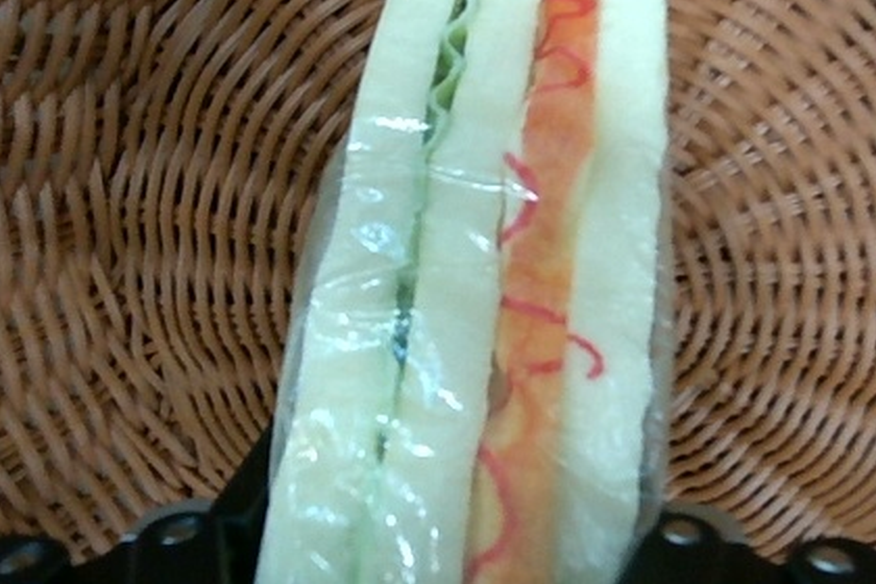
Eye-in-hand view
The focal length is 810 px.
To line the gripper up with the sandwich @ (489, 270), it needs to move 0.8 cm to the right.
Aligning the claw with the basket @ (92, 207) in the gripper frame takes 8.8 cm to the left and 4.5 cm up.
Along where the gripper points, the separation between its tips and the basket @ (92, 207) is 3.5 cm.
